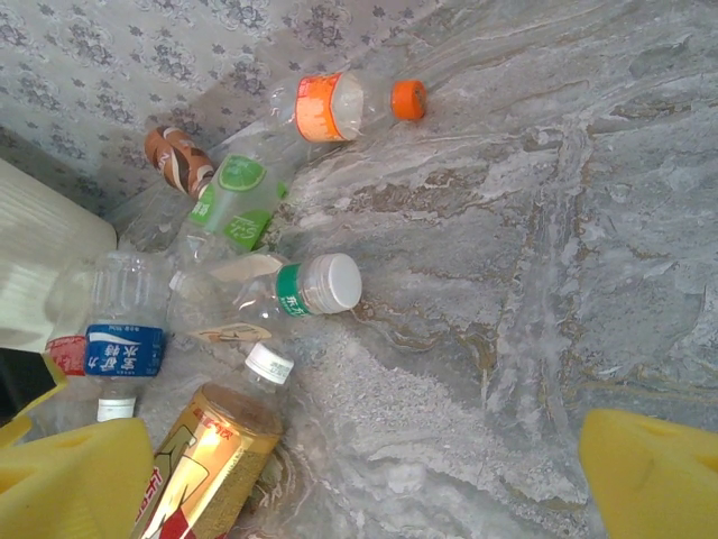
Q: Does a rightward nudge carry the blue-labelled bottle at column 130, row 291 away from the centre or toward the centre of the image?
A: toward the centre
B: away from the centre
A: A
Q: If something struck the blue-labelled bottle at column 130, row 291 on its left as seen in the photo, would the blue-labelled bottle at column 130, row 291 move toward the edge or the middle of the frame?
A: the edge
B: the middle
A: B
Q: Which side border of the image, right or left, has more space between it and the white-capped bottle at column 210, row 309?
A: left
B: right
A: B
